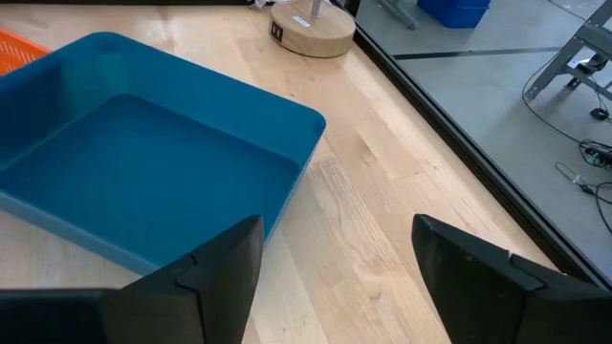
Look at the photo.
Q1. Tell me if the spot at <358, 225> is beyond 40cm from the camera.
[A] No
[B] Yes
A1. [A]

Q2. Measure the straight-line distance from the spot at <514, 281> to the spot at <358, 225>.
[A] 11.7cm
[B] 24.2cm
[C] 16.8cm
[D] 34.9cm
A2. [B]

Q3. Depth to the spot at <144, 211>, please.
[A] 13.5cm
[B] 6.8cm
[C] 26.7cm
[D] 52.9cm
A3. [C]

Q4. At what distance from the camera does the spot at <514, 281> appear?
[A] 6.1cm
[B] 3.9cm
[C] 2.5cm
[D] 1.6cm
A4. [A]

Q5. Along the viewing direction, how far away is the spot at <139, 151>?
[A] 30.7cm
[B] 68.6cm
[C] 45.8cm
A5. [A]

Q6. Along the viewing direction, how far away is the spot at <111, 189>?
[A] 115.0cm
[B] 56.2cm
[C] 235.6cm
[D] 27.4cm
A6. [D]

